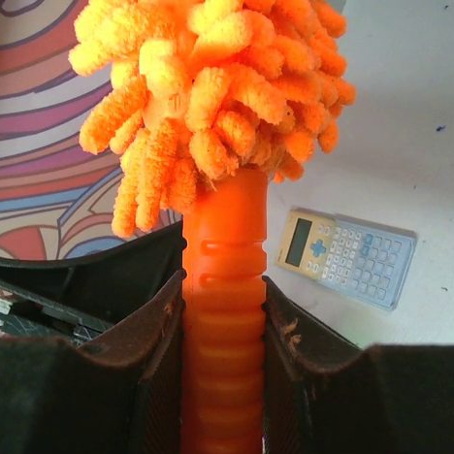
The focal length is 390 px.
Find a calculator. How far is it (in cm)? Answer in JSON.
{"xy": [359, 257], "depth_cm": 42.6}
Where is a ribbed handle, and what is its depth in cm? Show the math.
Position in the image: (225, 225)
Edge pixels: (184, 316), (264, 317)
Size in pixels = sqrt((264 - 184)^2 + (317 - 316)^2) = 80 px
Physical size ≈ 2.2 cm
Depth = focal length * physical size / size in pixels = 390 * 2.2 / 80 = 10.7 cm
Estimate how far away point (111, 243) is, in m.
0.556
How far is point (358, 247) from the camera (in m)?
0.429
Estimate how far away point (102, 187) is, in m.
0.516
